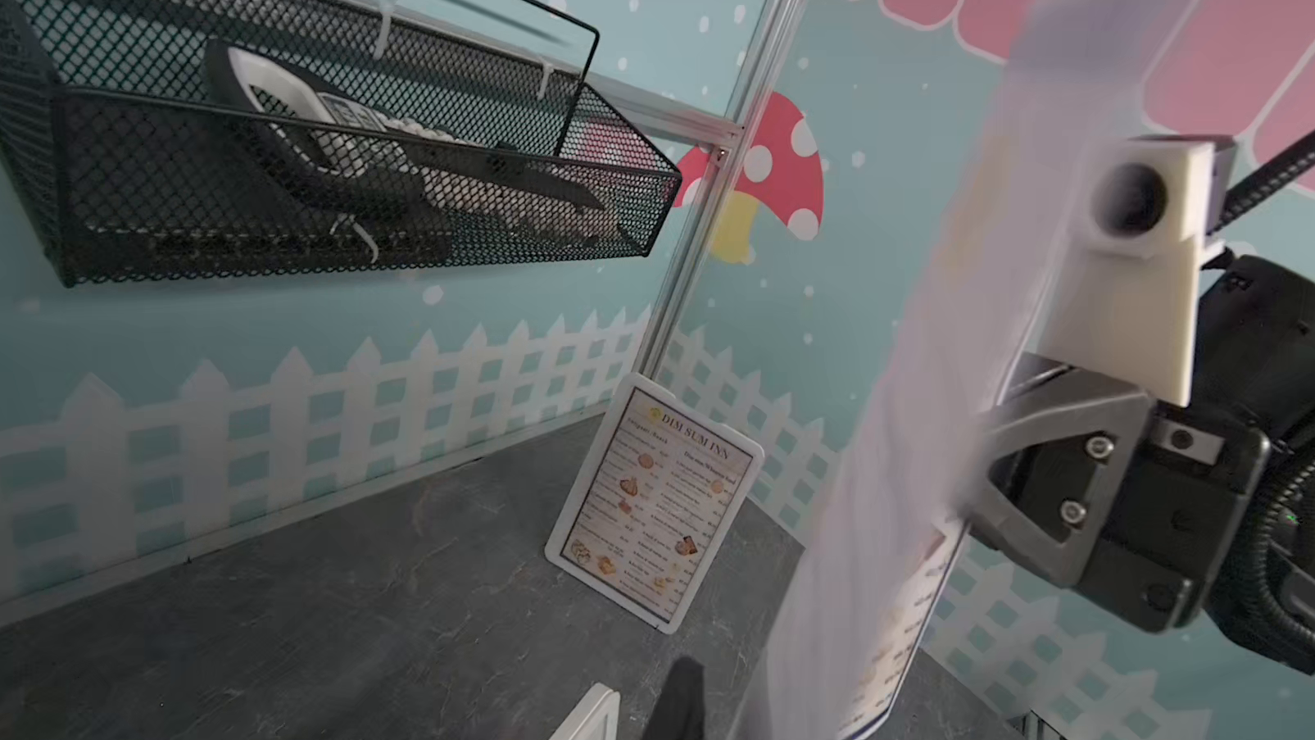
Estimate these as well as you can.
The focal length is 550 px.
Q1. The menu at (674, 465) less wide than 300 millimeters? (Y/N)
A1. Y.

